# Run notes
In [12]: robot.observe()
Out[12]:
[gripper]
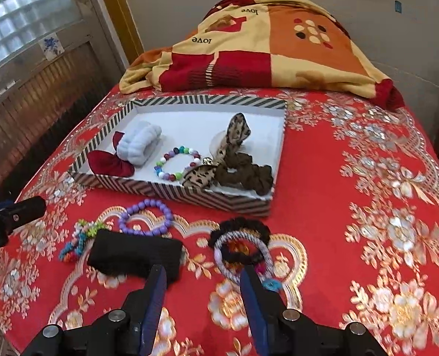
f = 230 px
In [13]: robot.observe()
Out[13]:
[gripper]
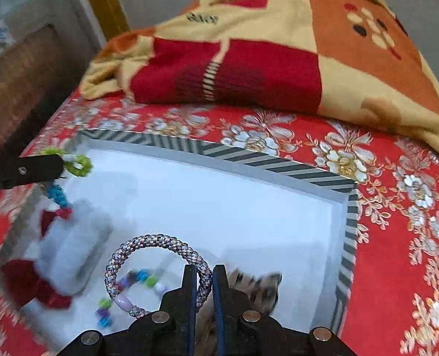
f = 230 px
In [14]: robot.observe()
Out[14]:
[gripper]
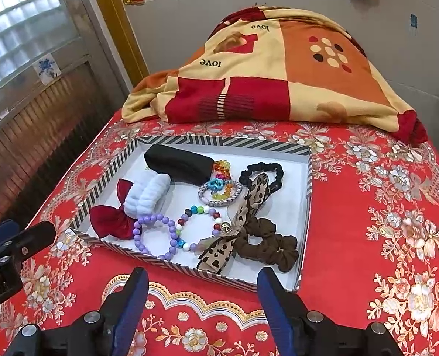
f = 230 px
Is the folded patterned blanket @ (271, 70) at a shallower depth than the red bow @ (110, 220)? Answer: No.
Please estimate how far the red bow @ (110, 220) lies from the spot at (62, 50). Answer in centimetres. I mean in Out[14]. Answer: 60.1 cm.
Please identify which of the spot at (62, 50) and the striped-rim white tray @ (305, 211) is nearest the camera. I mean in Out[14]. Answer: The striped-rim white tray @ (305, 211).
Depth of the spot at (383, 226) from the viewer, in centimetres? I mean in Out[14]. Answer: 25.2 cm.
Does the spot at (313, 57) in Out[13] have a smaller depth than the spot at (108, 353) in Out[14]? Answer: No.
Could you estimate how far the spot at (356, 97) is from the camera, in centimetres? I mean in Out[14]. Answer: 40.6 cm.
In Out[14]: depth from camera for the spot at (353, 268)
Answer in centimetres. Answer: 22.3 cm.
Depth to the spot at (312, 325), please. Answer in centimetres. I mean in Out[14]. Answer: 6.3 cm.
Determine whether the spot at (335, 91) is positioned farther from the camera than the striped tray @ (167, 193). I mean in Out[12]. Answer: Yes.
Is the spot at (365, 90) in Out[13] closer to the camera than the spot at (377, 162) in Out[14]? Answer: Yes.
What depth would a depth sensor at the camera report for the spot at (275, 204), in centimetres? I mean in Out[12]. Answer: 27.2 cm.
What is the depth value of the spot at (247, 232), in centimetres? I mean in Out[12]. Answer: 24.8 cm.
